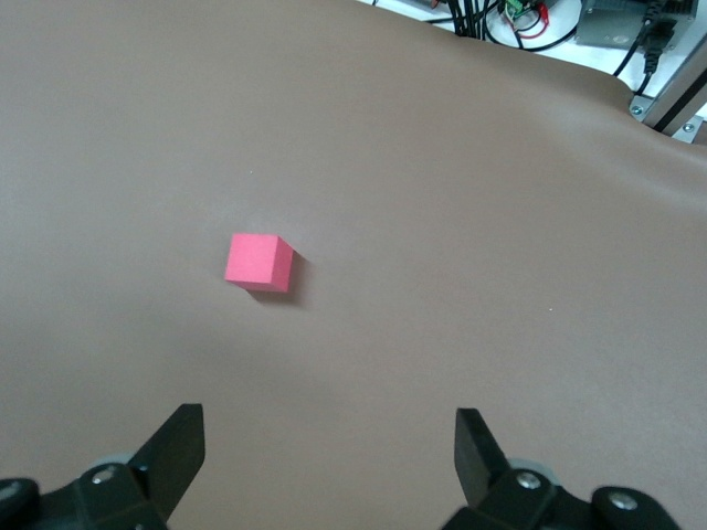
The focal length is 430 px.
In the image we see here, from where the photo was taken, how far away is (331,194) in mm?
575

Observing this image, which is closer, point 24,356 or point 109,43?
point 24,356

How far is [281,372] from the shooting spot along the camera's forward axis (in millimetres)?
529

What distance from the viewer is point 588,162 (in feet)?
1.71

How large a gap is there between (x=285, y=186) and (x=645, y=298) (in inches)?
18.17

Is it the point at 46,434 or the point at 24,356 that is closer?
the point at 46,434

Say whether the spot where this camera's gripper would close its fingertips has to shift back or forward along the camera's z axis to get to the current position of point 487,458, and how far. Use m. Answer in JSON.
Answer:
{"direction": "back", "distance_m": 0.048}

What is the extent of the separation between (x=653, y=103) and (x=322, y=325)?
0.47 metres

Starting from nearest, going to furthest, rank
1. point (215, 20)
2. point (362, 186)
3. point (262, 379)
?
point (262, 379)
point (362, 186)
point (215, 20)

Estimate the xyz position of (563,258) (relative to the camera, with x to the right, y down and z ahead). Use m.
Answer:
(0.243, -0.013, 0.501)

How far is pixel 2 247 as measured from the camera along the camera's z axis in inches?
25.79

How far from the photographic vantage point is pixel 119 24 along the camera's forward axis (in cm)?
72.3

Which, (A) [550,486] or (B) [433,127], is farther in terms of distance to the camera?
(B) [433,127]

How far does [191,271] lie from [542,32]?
584mm

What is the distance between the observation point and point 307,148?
59.9cm

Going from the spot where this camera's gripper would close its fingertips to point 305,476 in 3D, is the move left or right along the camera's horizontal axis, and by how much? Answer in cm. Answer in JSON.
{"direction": "left", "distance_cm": 5.0}

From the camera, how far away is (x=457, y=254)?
20.67 inches

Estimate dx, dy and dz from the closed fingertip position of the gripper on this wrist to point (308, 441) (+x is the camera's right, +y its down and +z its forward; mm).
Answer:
(-47, 140, 340)

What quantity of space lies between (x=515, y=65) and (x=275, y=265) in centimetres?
41.4

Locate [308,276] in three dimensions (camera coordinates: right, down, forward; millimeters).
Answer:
(-62, 9, 553)

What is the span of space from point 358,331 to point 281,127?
31.5 centimetres

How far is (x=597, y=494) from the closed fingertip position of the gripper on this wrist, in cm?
9.4

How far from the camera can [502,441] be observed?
46.7 centimetres

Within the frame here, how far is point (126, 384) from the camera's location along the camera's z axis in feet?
1.84

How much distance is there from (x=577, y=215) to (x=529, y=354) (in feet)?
0.58

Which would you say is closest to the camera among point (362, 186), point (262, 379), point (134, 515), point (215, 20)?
point (134, 515)

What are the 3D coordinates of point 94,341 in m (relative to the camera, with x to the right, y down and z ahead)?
(-0.362, 0.099, 0.586)
